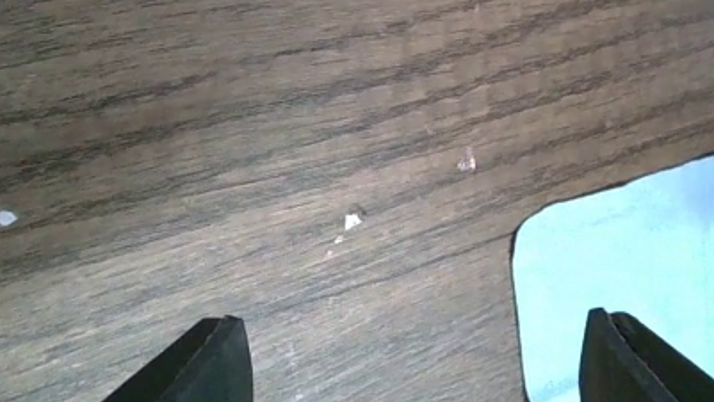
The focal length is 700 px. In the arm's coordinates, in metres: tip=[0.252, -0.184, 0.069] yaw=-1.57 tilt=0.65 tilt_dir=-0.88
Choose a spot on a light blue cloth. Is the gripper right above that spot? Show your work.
Light blue cloth: at (697, 248)
Going straight down, the gripper lands at: (268, 256)
Error right in the picture ~ 0.140 m
Error up in the picture ~ -0.017 m
Picture right, in the arm's axes = (cos(yaw), sin(yaw)) = (cos(-1.57), sin(-1.57)) = (0.001, -1.000)
Picture up, in the arm's axes = (-sin(yaw), cos(yaw)) = (1.000, 0.001)
Move = error right * picture right + error up * picture up = 0.140 * (0.001, -1.000) + (-0.017) * (1.000, 0.001) = (-0.017, -0.140) m
Target = tip + move = (0.252, -0.184) + (-0.017, -0.140) = (0.235, -0.324) m
Distance to move = sqrt((-0.017)**2 + (-0.140)**2) = 0.141 m
Lined up (within 0.02 m)? 0.141 >= 0.02, so no
